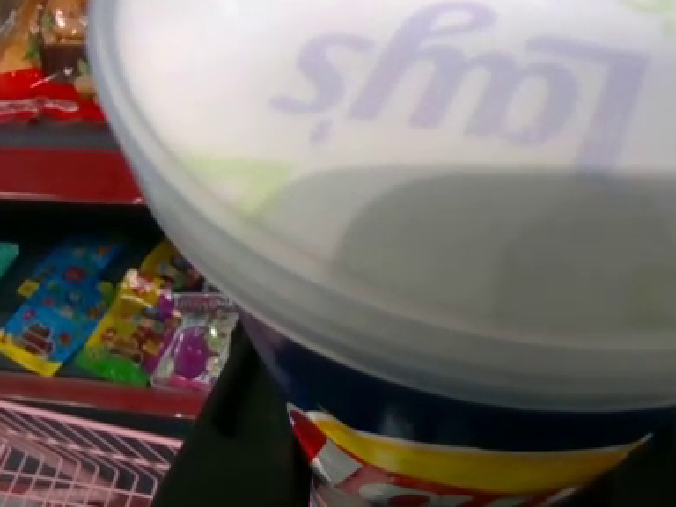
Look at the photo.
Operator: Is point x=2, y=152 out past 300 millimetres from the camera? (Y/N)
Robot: Y.
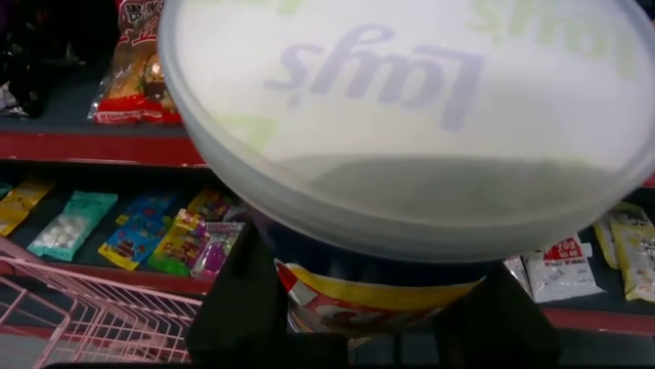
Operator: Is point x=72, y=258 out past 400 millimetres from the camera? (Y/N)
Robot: Y.
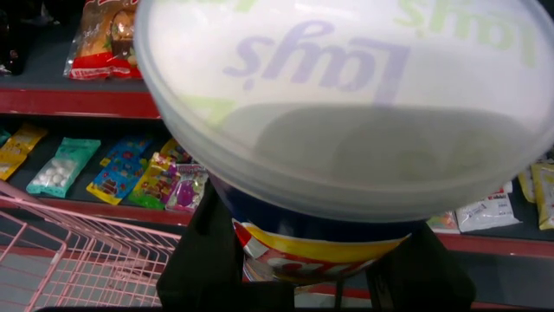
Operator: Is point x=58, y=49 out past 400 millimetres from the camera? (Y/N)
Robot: Y.
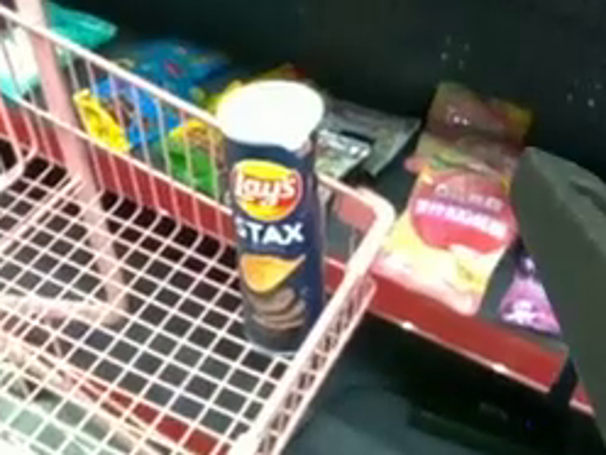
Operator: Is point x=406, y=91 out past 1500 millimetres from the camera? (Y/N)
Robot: N.
